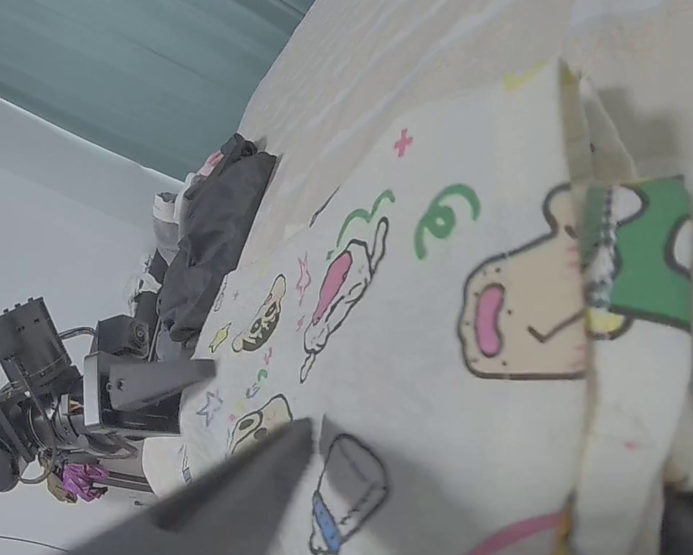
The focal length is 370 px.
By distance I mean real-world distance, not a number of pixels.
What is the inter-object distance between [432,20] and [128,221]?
105.26 inches

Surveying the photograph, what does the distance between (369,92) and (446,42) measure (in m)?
0.096

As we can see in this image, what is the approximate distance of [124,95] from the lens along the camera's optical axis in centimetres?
195.6

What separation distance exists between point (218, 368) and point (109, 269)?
102.18 inches

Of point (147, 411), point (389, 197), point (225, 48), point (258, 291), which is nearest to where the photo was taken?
point (389, 197)

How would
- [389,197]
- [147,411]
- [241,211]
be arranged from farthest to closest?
[241,211], [147,411], [389,197]

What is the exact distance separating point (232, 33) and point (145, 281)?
5.303 ft

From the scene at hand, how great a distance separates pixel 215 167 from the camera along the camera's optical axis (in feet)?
2.094

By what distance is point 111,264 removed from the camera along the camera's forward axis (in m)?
2.402

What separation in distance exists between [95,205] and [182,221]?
2140 millimetres

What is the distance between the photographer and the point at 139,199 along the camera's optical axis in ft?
8.051

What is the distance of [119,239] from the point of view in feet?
7.881

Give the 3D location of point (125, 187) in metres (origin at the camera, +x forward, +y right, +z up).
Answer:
(2.409, -1.549, 0.569)

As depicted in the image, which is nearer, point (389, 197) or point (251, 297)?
point (389, 197)

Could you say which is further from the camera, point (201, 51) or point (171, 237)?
point (201, 51)

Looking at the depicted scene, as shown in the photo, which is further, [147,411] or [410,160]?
[147,411]

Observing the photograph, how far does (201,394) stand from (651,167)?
285mm

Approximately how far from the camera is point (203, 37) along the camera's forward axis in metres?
1.586

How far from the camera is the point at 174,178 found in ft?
8.550

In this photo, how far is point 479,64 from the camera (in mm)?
165

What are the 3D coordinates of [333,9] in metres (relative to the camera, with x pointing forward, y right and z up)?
(0.700, -0.053, 0.579)

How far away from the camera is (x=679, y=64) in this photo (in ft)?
0.233

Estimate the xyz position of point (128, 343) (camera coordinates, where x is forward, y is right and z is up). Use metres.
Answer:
(0.280, -0.171, -0.053)
